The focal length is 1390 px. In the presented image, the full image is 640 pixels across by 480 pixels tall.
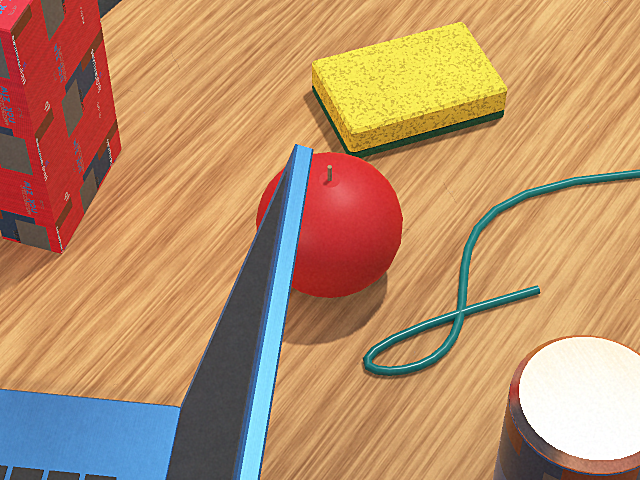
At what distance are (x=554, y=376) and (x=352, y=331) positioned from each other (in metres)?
0.18

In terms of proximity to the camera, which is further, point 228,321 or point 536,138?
point 536,138

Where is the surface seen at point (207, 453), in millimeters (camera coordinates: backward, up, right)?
(-567, -87, -46)

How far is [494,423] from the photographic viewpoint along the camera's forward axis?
746 millimetres

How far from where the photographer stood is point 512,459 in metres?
0.64

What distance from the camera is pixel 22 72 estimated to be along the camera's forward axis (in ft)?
2.33

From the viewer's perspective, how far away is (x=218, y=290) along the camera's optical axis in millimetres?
803

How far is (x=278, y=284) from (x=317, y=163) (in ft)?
0.81

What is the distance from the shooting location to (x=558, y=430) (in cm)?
61.5

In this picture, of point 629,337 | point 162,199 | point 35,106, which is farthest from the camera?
point 162,199

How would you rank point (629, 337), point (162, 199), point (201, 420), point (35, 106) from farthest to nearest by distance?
point (162, 199)
point (629, 337)
point (35, 106)
point (201, 420)

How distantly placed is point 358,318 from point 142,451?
148 millimetres

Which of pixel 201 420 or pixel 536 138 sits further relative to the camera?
pixel 536 138

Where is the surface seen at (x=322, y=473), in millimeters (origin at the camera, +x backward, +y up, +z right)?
(-727, -122, 1)

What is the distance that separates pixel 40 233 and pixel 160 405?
14.0cm

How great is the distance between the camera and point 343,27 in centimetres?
94.7

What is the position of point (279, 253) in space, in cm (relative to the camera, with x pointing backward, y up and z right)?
(-53.6, -0.5, -1.6)

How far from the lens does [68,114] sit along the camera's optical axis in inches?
30.69

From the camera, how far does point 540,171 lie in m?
0.86

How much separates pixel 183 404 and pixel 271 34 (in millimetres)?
317

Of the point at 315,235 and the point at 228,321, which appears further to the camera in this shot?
the point at 315,235

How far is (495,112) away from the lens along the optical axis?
886 millimetres

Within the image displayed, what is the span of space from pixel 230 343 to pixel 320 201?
17.0 centimetres
